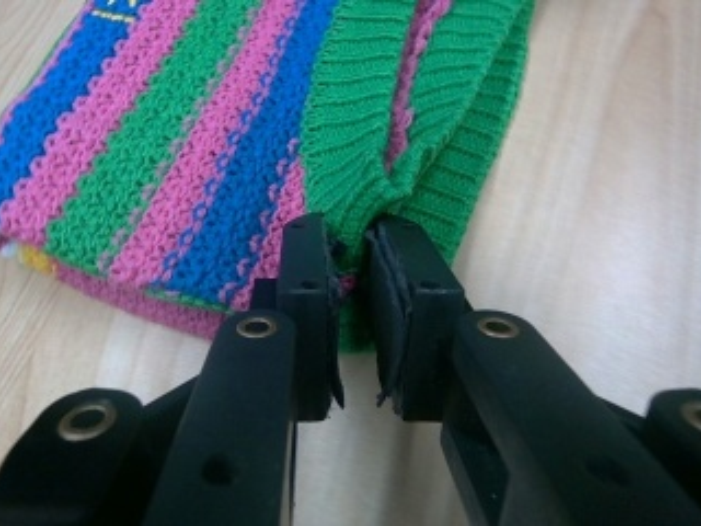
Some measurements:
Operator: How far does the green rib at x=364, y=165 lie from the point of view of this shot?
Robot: The depth is 4.0 in.
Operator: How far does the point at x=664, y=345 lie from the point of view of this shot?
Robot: The depth is 3.9 in.
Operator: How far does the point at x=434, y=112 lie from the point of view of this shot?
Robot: The depth is 4.4 in.
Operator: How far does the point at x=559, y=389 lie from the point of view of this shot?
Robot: The depth is 2.5 in.
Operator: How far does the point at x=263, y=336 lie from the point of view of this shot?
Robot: The depth is 2.8 in.
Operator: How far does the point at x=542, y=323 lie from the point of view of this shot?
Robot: The depth is 4.1 in.
